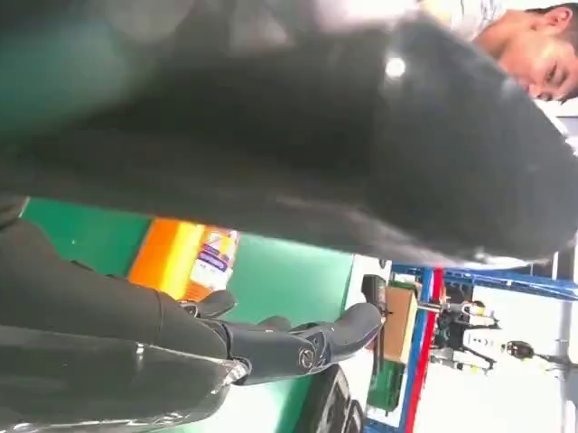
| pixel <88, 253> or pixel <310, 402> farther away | Pixel <310, 402>. |
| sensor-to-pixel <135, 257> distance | 0.321 meters. |
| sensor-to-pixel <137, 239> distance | 0.323 meters. |
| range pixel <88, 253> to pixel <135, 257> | 0.044 meters. |
